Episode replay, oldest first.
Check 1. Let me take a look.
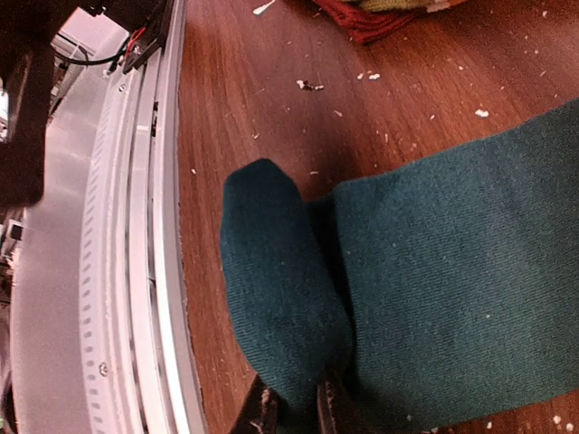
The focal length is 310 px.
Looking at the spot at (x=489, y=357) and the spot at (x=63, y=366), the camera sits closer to the spot at (x=489, y=357).
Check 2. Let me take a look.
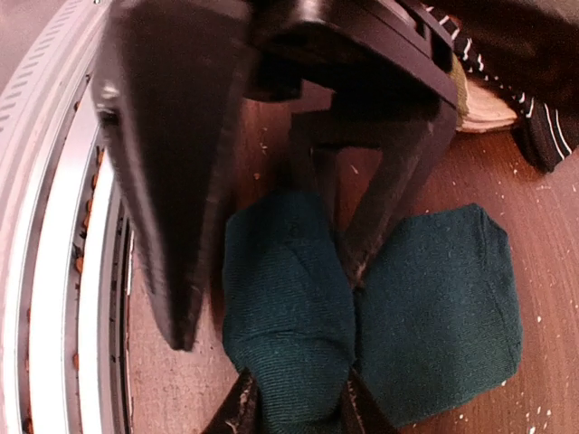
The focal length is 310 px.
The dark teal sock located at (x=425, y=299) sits 4.6 inches from the camera.
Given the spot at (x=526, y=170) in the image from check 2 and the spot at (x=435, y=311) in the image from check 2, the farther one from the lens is the spot at (x=526, y=170) in the image from check 2.
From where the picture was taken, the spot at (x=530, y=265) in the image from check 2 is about 5.3 inches away.
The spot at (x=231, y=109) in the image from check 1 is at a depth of 6.6 inches.
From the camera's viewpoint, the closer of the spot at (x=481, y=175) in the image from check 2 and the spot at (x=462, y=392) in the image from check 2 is the spot at (x=462, y=392) in the image from check 2.
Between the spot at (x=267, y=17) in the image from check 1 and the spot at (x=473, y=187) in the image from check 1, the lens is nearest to the spot at (x=473, y=187) in the image from check 1.
